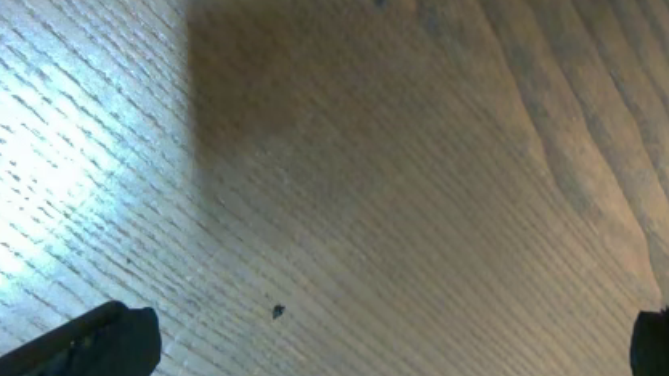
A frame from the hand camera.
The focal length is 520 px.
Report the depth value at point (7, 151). Close to 14.5 cm.
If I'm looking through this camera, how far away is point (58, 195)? The depth is 15.1 cm.
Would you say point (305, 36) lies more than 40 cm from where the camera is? no
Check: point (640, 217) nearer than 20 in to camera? yes
